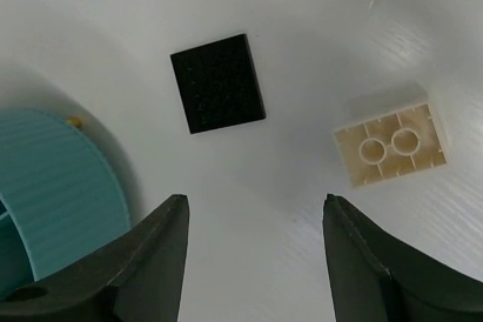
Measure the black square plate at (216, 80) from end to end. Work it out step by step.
Actual size ≈ 4.7 cm
Edge pixels: (208, 43), (228, 126)
Apparent size = √((228 − 208)² + (126 − 43)²) = 85 px
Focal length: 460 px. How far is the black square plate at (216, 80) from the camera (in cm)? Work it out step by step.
Distance = focal length × actual size / apparent size = 460 × 4.7 / 85 = 25.4 cm
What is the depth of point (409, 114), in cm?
21.2
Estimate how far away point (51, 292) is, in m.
0.074
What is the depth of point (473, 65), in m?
0.217
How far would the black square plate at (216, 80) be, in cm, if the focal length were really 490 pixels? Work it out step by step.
Distance = focal length × actual size / apparent size = 490 × 4.7 / 85 = 27.1 cm
